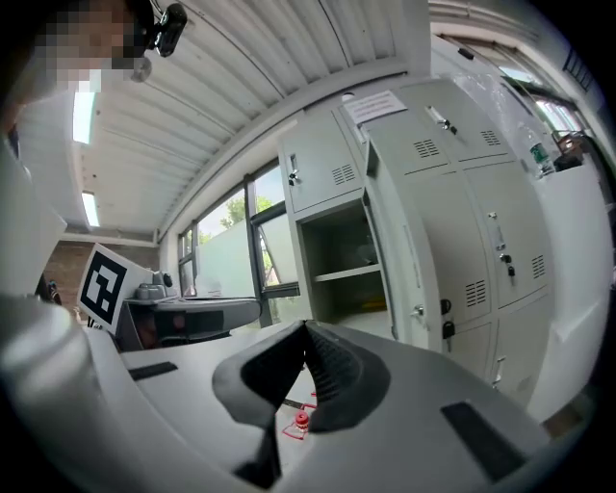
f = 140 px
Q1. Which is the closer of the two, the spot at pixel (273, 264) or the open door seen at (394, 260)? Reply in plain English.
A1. Of the spot at pixel (273, 264) and the open door seen at (394, 260), the one in front from the camera's view is the open door seen at (394, 260).

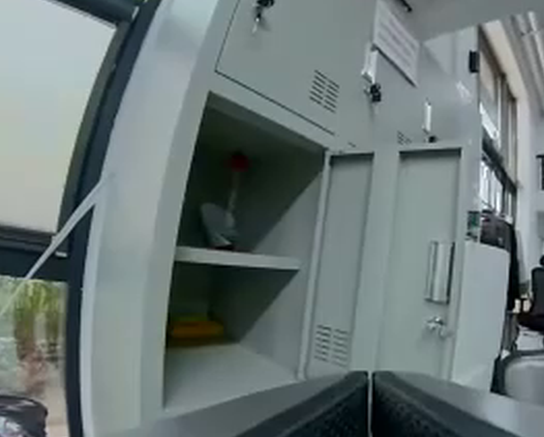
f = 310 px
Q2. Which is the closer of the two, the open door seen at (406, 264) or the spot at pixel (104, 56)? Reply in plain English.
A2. Of the open door seen at (406, 264) and the spot at pixel (104, 56), the one in front from the camera's view is the open door seen at (406, 264).

